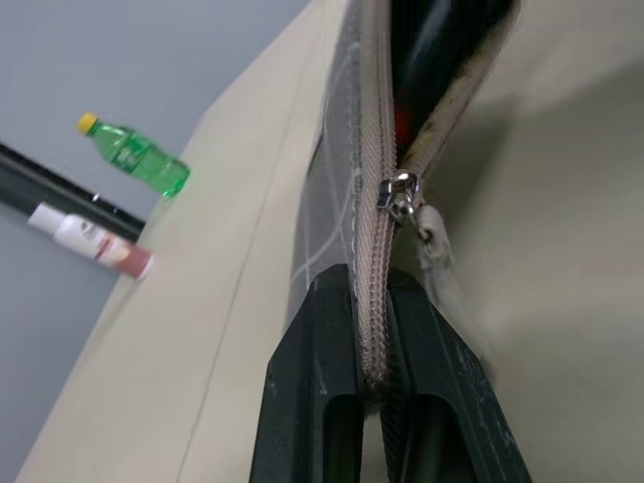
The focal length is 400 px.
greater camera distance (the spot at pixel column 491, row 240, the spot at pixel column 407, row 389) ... The spot at pixel column 491, row 240
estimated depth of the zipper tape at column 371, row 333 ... 69 millimeters
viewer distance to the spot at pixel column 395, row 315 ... 69 millimeters
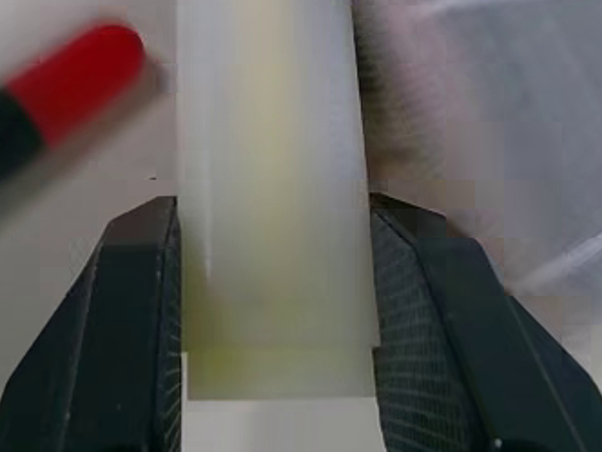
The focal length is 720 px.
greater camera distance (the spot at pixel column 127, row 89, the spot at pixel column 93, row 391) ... The spot at pixel column 127, row 89
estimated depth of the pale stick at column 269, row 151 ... 93 millimeters
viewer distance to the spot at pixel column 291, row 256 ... 90 millimeters
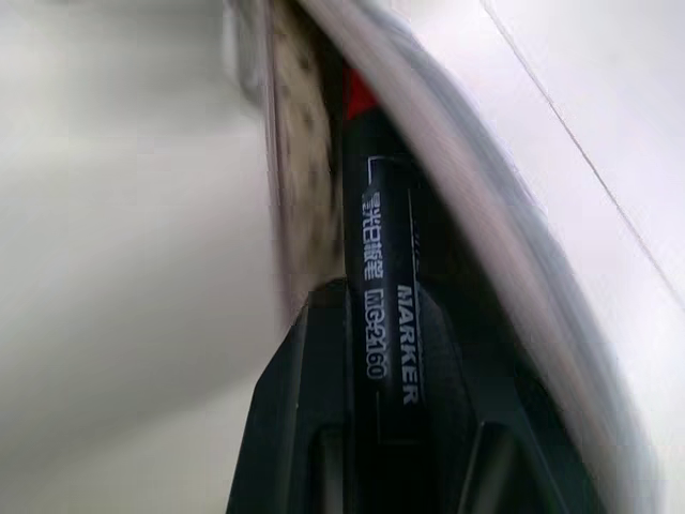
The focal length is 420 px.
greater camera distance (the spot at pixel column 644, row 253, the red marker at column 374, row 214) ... The spot at pixel column 644, row 253
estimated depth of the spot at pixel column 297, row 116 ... 103 millimeters
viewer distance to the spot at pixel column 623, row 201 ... 270 millimeters
